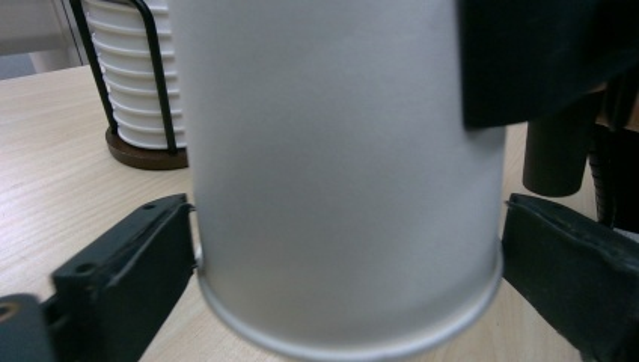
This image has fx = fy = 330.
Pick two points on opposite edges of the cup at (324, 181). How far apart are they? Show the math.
True size: about 6.5 cm
Endpoints: (195, 181), (501, 181)
Size in the image = 501 - 195 = 306 px
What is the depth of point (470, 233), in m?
0.067
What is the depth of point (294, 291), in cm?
6.4
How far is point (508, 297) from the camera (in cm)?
19.9
